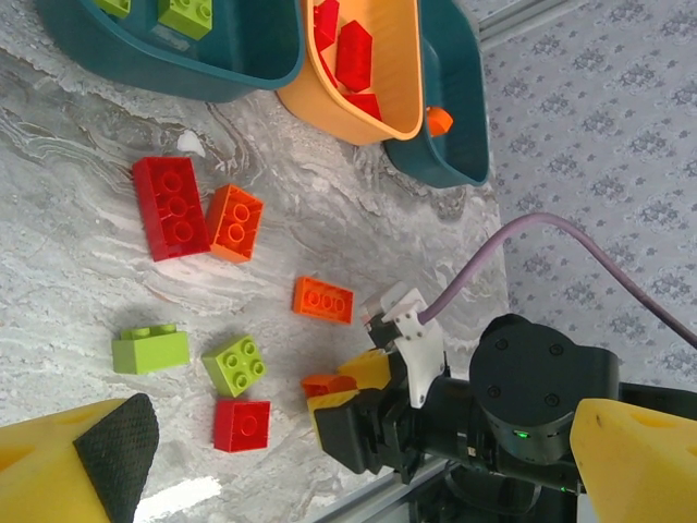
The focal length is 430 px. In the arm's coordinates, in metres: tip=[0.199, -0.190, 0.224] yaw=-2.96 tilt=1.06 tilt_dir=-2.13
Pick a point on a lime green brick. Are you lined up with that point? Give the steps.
Lime green brick: pixel (235, 365)
Spot straight below the gripper: (53, 392)
Error right in the picture ~ 0.097 m
Error up in the picture ~ 0.015 m
Picture right, in the arm's axes = (cos(yaw), sin(yaw)) = (cos(-2.96), sin(-2.96)) = (-0.984, -0.181)
Picture up, in the arm's axes = (-sin(yaw), cos(yaw)) = (0.181, -0.984)
Move = error right * picture right + error up * picture up = 0.097 * (-0.984, -0.181) + 0.015 * (0.181, -0.984) = (-0.093, -0.032) m
New position = tip + move = (0.199, -0.190) + (-0.093, -0.032) = (0.106, -0.222) m
Distance to move = sqrt((-0.093)**2 + (-0.032)**2) = 0.098 m
Lined up (within 0.02 m)? 0.098 >= 0.02, so no
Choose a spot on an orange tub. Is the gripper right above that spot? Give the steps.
Orange tub: pixel (318, 102)
Spot straight below the gripper: (53, 392)
Error right in the picture ~ 0.143 m
Error up in the picture ~ 0.229 m
Picture right, in the arm's axes = (cos(yaw), sin(yaw)) = (cos(-2.96), sin(-2.96)) = (-0.984, -0.181)
Picture up, in the arm's axes = (-sin(yaw), cos(yaw)) = (0.181, -0.984)
Move = error right * picture right + error up * picture up = 0.143 * (-0.984, -0.181) + 0.229 * (0.181, -0.984) = (-0.099, -0.251) m
New position = tip + move = (0.199, -0.190) + (-0.099, -0.251) = (0.100, -0.441) m
Distance to move = sqrt((-0.099)**2 + (-0.251)**2) = 0.270 m
Lined up (within 0.02 m)? 0.270 >= 0.02, so no
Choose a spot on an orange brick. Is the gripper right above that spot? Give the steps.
Orange brick: pixel (235, 211)
Spot straight below the gripper: (53, 392)
Error right in the picture ~ 0.092 m
Error up in the picture ~ 0.124 m
Picture right, in the arm's axes = (cos(yaw), sin(yaw)) = (cos(-2.96), sin(-2.96)) = (-0.984, -0.181)
Picture up, in the arm's axes = (-sin(yaw), cos(yaw)) = (0.181, -0.984)
Move = error right * picture right + error up * picture up = 0.092 * (-0.984, -0.181) + 0.124 * (0.181, -0.984) = (-0.068, -0.139) m
New position = tip + move = (0.199, -0.190) + (-0.068, -0.139) = (0.131, -0.329) m
Distance to move = sqrt((-0.068)**2 + (-0.139)**2) = 0.155 m
Lined up (within 0.02 m)? 0.155 >= 0.02, so no
